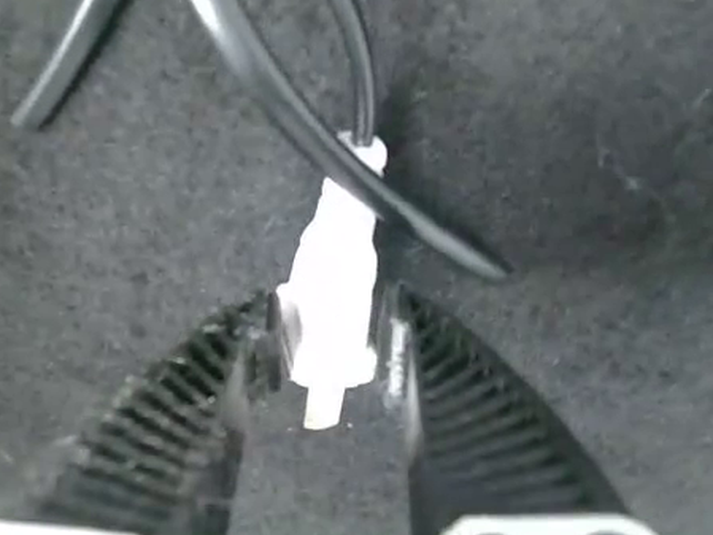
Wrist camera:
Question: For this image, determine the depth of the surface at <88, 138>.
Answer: 11.7 cm.

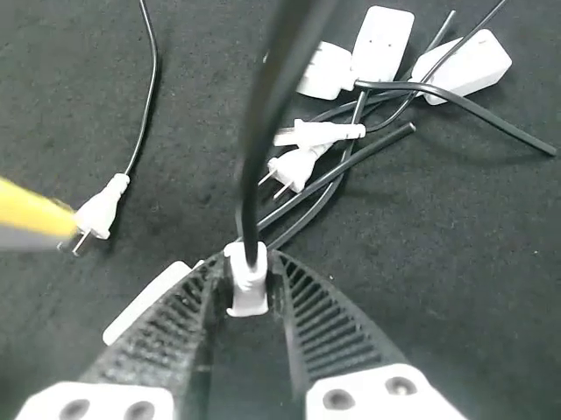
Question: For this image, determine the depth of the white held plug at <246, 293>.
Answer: 12.3 cm.

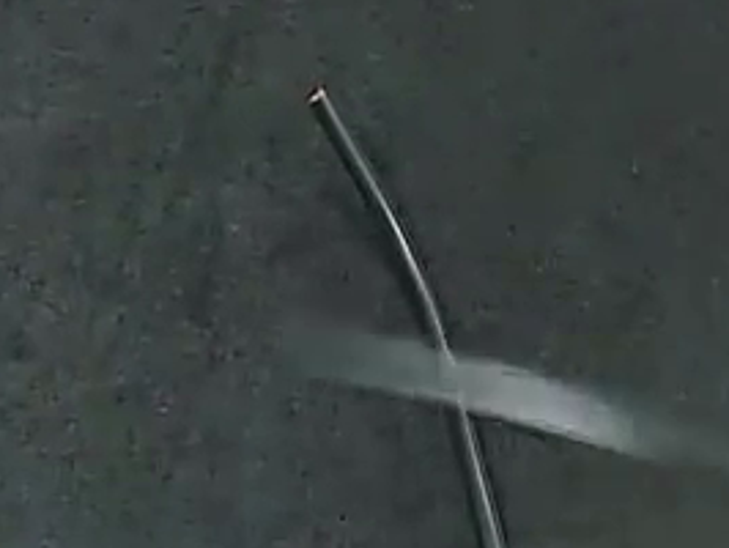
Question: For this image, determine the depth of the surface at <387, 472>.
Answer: 23.4 cm.

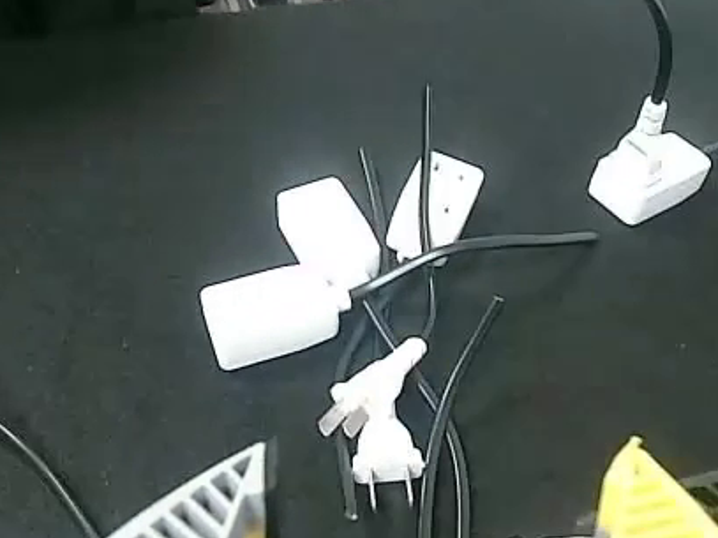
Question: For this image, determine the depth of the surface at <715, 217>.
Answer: 37.4 cm.

